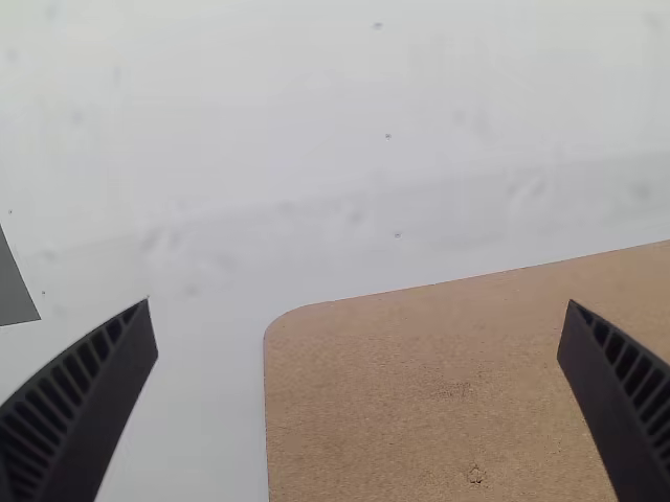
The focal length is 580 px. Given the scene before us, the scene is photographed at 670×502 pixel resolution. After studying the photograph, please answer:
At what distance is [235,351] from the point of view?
0.422 meters

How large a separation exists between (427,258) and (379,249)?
2.87 inches

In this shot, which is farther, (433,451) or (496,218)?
(496,218)

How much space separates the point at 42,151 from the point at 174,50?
239 mm

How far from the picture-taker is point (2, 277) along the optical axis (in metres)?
0.756

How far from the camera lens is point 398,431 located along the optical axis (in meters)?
0.342

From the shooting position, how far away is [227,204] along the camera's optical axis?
0.748 m

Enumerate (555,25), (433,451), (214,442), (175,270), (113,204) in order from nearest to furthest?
1. (433,451)
2. (214,442)
3. (555,25)
4. (113,204)
5. (175,270)

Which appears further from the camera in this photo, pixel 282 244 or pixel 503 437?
pixel 282 244

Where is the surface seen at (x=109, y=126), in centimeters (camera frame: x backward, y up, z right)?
(-66.9, 17.6, -32.8)

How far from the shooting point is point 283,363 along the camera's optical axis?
1.326ft

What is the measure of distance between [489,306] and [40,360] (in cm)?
38.4

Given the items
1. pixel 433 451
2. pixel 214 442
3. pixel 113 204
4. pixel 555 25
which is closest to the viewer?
pixel 433 451

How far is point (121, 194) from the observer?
72.0 cm

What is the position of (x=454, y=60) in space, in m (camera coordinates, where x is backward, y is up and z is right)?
(-0.682, 0.254, 0.118)

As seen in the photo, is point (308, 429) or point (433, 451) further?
point (308, 429)

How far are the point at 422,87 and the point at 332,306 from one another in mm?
366

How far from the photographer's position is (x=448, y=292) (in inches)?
17.81

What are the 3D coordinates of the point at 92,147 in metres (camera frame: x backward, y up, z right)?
(-0.681, 0.151, -0.358)

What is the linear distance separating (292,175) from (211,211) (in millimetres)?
120

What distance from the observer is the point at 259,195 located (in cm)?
74.7

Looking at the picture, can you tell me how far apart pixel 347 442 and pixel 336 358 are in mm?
78

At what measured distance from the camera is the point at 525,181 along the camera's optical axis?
78.2 cm
